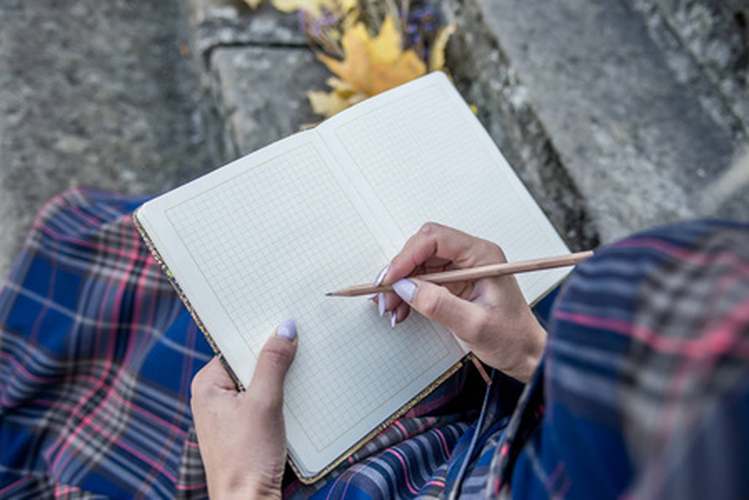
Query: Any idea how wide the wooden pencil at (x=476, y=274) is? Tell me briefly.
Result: About 0.6 cm, judging by the image.
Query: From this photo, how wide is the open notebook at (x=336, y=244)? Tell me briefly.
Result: About 24.1 cm.
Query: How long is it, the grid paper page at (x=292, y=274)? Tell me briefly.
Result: Best guess, 19.3 cm.
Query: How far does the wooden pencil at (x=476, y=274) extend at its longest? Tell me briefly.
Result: I'd guess 16.9 cm.
